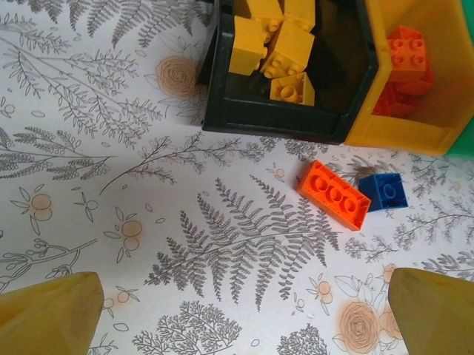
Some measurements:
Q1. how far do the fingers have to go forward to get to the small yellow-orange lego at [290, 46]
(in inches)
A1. The approach depth from the fingertips to the small yellow-orange lego at [290, 46] is about 7.8 inches.

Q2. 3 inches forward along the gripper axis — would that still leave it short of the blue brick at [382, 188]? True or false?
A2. true

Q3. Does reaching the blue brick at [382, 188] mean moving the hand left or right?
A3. Compared with the jaws, the blue brick at [382, 188] is off to the right.

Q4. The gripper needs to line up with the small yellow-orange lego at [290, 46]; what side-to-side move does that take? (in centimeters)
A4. The lateral offset of the small yellow-orange lego at [290, 46] from the gripper fingertips is 4.1 centimeters right.

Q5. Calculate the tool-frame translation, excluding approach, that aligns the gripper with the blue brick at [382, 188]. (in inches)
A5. In the end effector's frame, pointing the fingers straight at the blue brick at [382, 188] calls for a shift of 4.9 inches right and 1.9 inches down.

